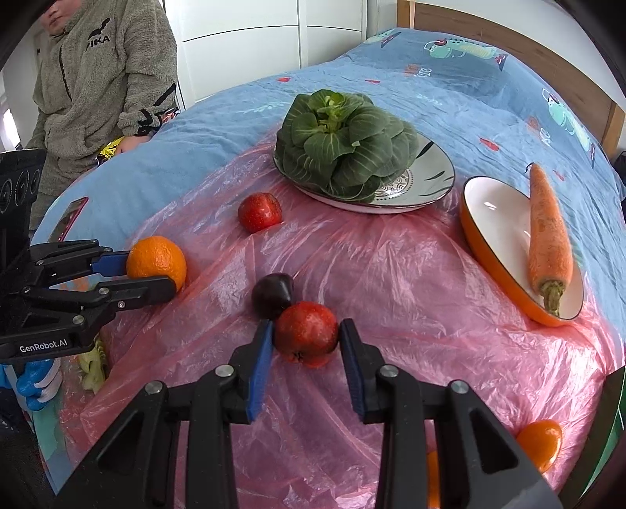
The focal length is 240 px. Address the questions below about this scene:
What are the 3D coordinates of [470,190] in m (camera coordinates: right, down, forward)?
(0.153, -0.067, 0.177)

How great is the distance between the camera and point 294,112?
0.177 meters

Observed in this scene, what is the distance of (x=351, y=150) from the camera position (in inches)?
6.08

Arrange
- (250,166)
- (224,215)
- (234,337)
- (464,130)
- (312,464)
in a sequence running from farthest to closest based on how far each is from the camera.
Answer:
1. (464,130)
2. (250,166)
3. (224,215)
4. (234,337)
5. (312,464)

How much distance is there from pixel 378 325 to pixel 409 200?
0.348ft

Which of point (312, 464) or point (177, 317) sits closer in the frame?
point (312, 464)

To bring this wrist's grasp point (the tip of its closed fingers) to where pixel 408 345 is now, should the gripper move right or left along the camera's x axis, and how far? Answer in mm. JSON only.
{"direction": "right", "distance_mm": 56}

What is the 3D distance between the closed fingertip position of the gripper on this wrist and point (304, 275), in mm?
37

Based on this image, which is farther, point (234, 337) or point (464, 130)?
point (464, 130)

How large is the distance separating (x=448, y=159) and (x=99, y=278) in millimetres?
359

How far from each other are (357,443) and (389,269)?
105mm

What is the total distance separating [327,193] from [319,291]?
7.8 cm

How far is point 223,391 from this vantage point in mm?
69

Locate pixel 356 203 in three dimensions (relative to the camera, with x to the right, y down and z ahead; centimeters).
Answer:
(3.8, -4.4, 17.2)

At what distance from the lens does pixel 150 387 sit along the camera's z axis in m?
0.062

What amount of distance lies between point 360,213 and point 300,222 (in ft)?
0.157

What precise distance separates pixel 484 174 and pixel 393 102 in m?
0.239

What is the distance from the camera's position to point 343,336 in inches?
4.20

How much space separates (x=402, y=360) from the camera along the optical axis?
116 mm

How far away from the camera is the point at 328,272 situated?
15.2 cm

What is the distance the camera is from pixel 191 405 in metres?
0.063

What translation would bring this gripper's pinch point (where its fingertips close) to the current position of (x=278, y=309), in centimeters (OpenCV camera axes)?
(-1.6, -1.0, 0.6)

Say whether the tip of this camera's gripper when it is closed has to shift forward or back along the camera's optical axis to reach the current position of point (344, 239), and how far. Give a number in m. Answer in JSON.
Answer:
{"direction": "forward", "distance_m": 0.038}

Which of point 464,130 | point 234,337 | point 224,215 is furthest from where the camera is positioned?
point 464,130

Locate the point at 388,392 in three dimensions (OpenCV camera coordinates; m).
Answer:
(0.028, 0.043, 0.069)

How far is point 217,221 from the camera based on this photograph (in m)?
0.186

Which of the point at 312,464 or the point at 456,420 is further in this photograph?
the point at 312,464
